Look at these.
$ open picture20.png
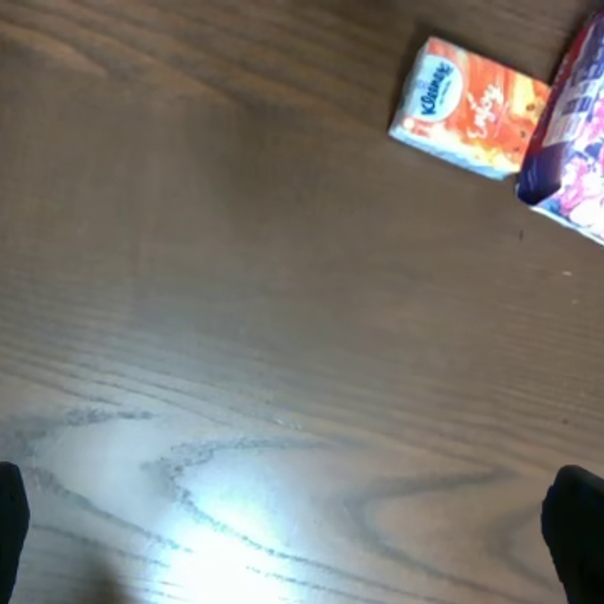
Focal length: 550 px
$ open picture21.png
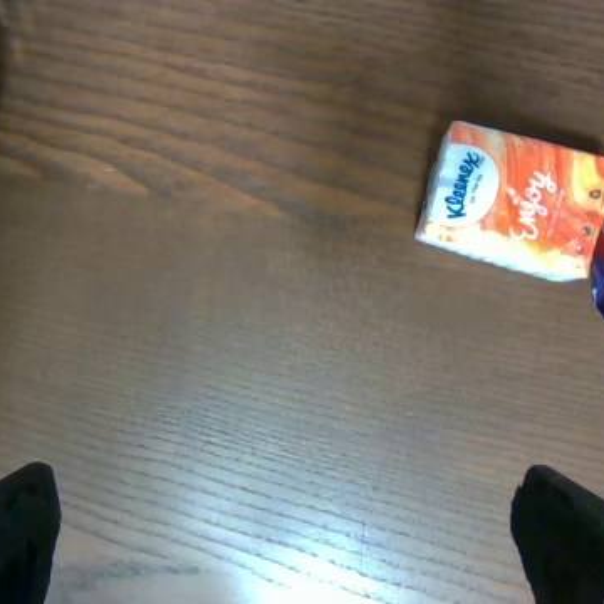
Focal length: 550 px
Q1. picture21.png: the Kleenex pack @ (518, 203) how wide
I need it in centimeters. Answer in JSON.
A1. {"answer_cm": 7}

